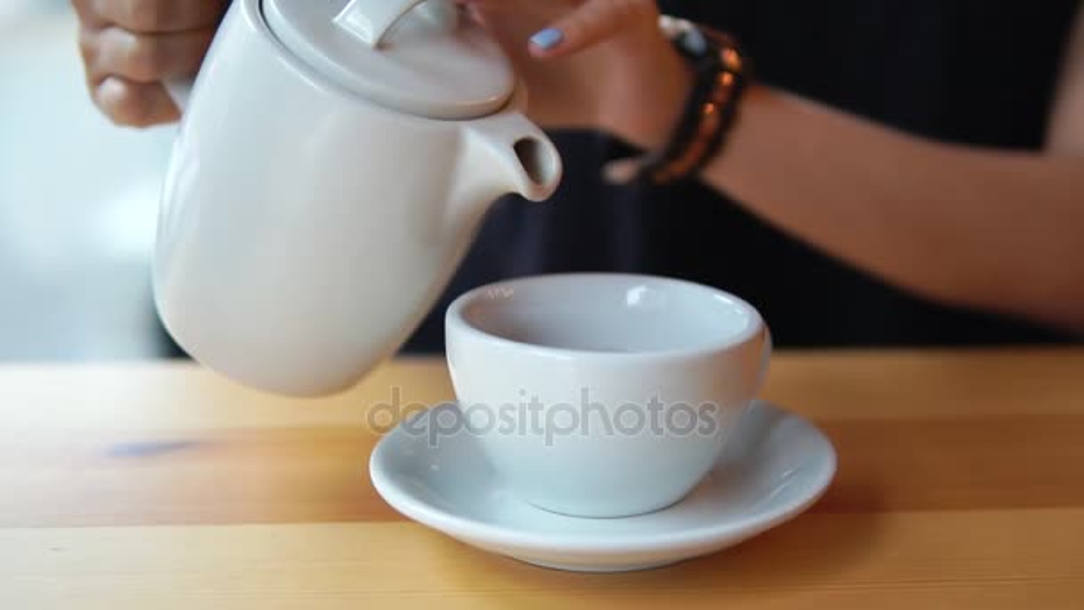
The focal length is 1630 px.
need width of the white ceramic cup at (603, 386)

9.5 centimetres

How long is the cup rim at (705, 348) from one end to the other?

10.2 centimetres

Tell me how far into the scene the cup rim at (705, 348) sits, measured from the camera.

48.9 centimetres

